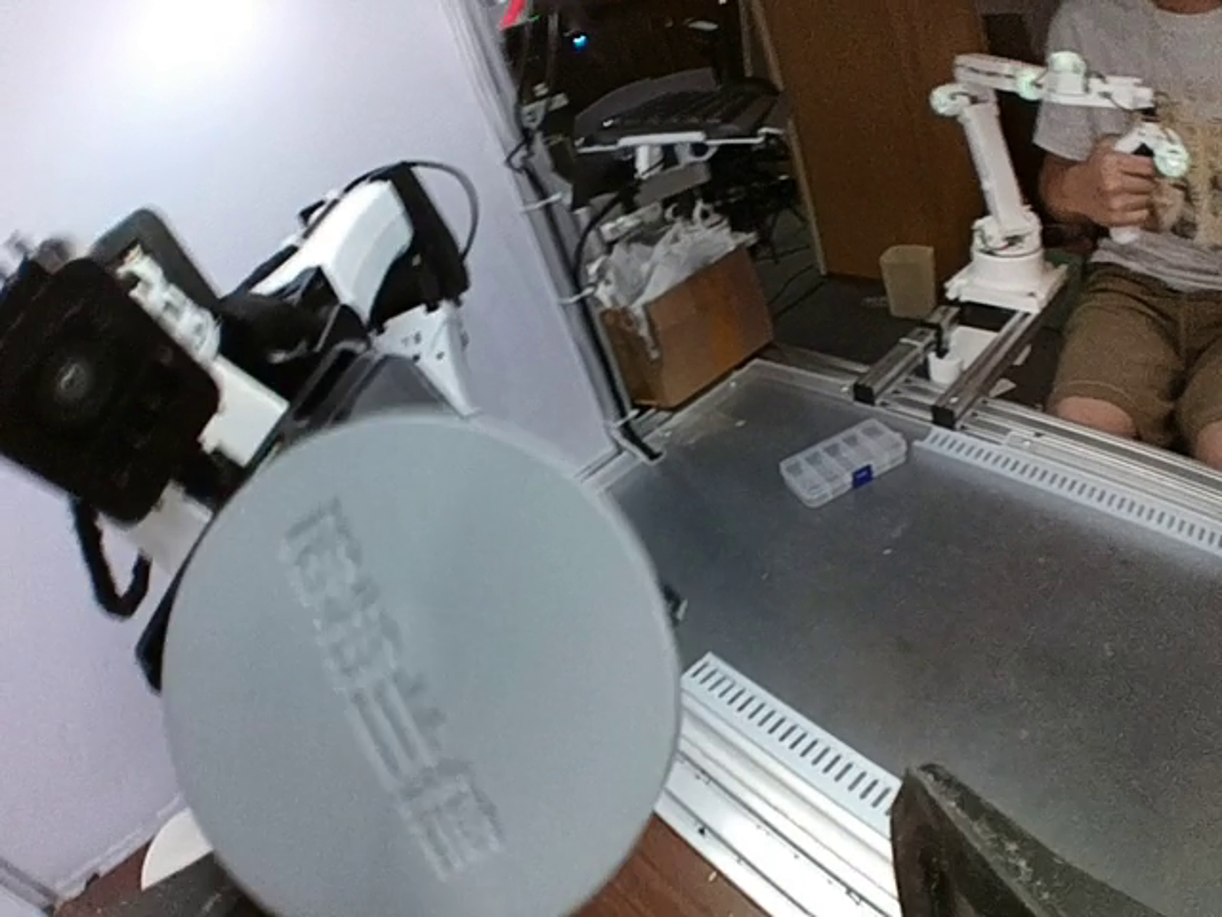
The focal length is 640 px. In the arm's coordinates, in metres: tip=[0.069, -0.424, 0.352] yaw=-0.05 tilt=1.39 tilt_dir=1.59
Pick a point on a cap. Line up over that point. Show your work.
Cap: pixel (419, 667)
Spot straight below the gripper: (635, 811)
Gap right in the image ≈ 0.000 m
Gap up in the image ≈ -0.013 m (measured parallel to the ground, though from here the point appears above the landing spot)
Image right, in the arm's axes = (cos(yaw), sin(yaw)) = (cos(-0.05), sin(-0.05)) = (0.999, -0.050)
Image up, in the arm's axes = (-sin(yaw), cos(yaw)) = (0.050, 0.999)
Move = gap right × image right + gap up × image up = 0.000 × (0.999, -0.050) + (-0.013) × (0.050, 0.999) = (-0.001, -0.013) m
New position = tip + move = (0.069, -0.424) + (-0.001, -0.013) = (0.068, -0.437) m
Length of the move = √((-0.001)² + (-0.013)²) = 0.013 m
Lined up before the move (within 0.02 m)? 0.013 < 0.02, so yes
